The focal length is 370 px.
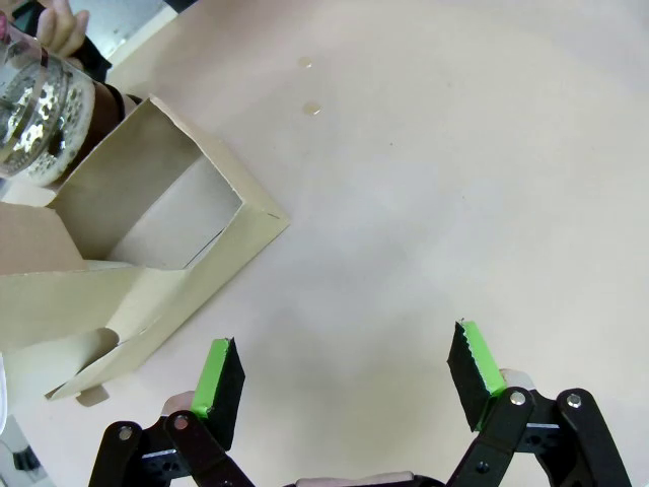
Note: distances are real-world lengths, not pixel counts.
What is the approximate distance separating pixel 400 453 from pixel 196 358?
16.1 cm

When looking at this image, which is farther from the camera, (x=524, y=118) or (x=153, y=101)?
(x=524, y=118)

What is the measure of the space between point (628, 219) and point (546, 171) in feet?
0.267

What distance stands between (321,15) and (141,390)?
33.4cm

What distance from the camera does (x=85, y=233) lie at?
0.223 metres

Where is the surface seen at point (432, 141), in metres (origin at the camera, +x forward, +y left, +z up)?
(0.236, -0.074, 0.073)

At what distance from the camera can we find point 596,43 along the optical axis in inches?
8.59

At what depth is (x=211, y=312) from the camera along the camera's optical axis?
9.91 inches

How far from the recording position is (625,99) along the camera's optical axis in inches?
8.37

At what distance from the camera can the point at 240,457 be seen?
0.242 metres

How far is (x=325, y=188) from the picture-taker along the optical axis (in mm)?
245

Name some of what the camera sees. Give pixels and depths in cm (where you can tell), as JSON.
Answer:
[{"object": "cardboard box", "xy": [153, 233], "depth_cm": 26.3}, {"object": "pot", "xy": [29, 101]}]

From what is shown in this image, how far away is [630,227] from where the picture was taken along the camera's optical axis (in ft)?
0.685

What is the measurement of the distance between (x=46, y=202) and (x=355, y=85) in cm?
30.6

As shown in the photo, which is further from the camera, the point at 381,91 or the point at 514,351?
the point at 381,91

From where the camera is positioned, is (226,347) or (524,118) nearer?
(226,347)

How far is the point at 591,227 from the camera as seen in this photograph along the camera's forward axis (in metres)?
0.215

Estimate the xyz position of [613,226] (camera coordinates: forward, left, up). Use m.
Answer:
(0.212, -0.213, 0.016)
